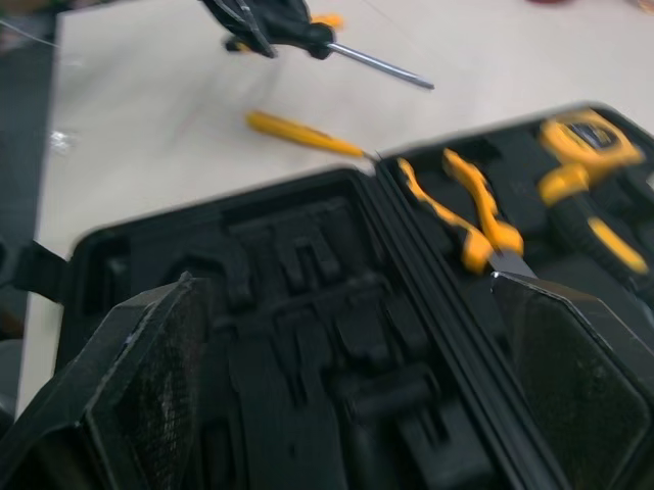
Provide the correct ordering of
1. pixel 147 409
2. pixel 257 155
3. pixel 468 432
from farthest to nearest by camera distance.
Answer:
pixel 257 155 → pixel 468 432 → pixel 147 409

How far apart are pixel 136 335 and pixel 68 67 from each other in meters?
0.500

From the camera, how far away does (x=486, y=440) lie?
15.6 cm

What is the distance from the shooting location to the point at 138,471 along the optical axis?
5.9cm

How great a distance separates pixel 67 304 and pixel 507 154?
27.8cm

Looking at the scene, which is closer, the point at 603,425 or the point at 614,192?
the point at 603,425

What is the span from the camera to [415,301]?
0.655ft

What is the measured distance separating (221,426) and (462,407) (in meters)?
0.105

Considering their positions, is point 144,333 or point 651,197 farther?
point 651,197

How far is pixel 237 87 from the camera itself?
37.9 centimetres

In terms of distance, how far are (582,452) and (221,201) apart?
229 mm

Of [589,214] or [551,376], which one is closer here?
[551,376]

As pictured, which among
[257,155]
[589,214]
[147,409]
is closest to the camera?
[147,409]

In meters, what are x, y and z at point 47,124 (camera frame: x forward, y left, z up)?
(0.367, 0.259, 0.114)

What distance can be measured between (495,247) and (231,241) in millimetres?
151

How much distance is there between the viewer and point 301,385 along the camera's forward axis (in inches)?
7.16

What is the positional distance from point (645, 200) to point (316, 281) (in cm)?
20.1

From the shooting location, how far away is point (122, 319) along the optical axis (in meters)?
0.069

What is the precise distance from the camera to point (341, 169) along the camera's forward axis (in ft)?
0.864

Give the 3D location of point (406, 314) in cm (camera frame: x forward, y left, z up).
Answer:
(19.8, -3.9, -3.4)

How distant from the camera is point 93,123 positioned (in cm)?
36.1

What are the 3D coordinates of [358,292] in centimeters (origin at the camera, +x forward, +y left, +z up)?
(21.1, -1.6, -2.4)

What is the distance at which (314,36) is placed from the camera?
0.879 ft
